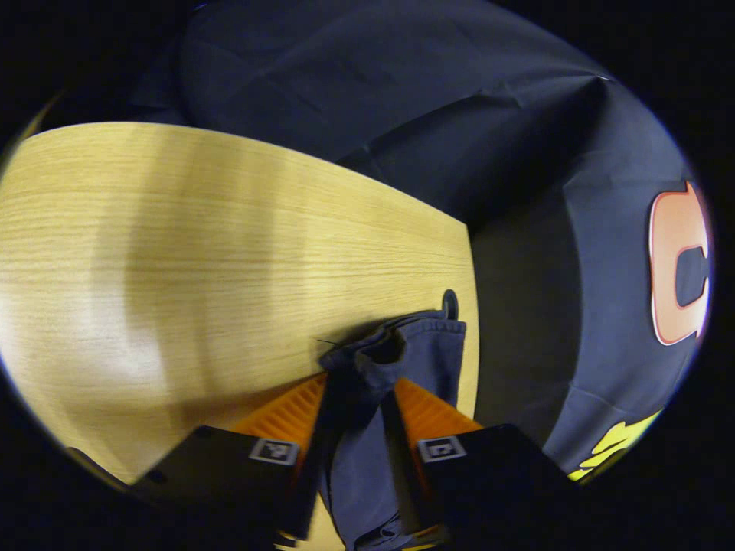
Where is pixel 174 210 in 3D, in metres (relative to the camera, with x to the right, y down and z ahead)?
(-0.091, -0.036, 0.086)

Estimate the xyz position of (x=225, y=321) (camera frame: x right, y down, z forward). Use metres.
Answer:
(-0.068, 0.025, 0.102)

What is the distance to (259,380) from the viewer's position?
0.109 meters

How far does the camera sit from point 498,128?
0.337 meters

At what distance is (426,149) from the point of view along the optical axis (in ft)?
1.450

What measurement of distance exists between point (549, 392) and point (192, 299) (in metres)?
0.470

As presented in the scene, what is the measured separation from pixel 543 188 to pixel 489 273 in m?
0.192

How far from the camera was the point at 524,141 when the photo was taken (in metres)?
0.309

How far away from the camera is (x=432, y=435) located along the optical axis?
7.1cm

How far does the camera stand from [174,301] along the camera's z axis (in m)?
0.084

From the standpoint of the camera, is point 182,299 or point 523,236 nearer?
point 182,299

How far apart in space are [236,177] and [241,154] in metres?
0.019

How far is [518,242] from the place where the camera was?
34.0 cm

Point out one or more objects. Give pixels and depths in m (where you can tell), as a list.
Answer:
- light wooden table (174, 268): 0.086 m
- jeans (396, 356)

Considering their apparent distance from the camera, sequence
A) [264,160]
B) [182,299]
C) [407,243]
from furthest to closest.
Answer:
[407,243], [264,160], [182,299]

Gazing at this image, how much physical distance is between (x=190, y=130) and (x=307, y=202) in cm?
9.7

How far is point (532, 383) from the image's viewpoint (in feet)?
1.002

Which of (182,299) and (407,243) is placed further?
(407,243)
